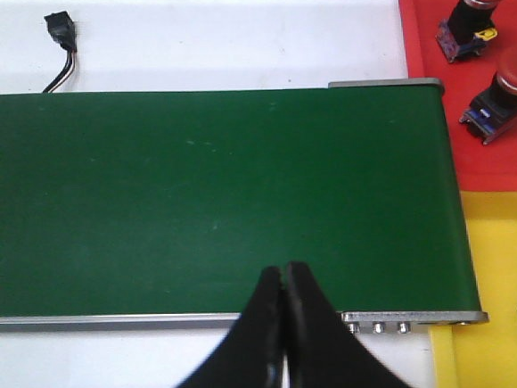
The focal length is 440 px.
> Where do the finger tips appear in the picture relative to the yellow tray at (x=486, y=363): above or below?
above
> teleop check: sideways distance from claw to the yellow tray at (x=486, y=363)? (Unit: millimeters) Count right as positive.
130
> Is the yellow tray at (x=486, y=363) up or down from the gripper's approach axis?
down
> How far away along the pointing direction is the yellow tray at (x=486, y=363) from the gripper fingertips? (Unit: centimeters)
13.4
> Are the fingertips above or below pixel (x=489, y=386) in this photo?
above
